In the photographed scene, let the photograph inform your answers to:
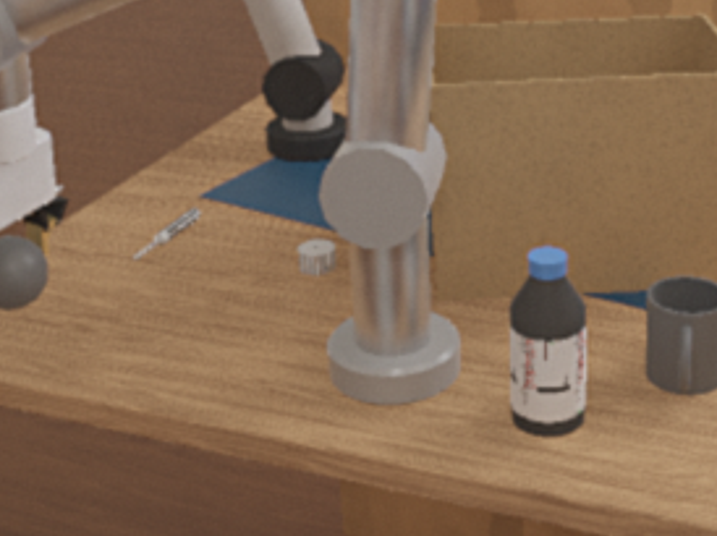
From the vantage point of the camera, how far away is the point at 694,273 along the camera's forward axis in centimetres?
122.7

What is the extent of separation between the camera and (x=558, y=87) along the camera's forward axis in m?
1.15

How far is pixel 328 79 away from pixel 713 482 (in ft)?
2.54

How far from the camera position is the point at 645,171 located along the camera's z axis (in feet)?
3.87

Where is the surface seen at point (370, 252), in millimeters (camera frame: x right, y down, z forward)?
(10, -13, 1052)

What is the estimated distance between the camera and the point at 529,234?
3.978 ft

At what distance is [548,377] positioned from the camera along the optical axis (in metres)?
1.01

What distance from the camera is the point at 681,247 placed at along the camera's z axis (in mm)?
1215

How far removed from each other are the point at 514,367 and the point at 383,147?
20.5 centimetres

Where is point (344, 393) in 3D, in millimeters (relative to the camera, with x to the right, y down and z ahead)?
(-11, 106, 1103)

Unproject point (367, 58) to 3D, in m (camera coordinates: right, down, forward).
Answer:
(0.007, -0.162, 0.978)

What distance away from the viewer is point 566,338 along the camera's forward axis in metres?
0.99

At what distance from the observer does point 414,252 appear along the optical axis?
1057 millimetres

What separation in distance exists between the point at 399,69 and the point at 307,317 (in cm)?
33.7

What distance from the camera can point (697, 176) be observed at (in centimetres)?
118.2
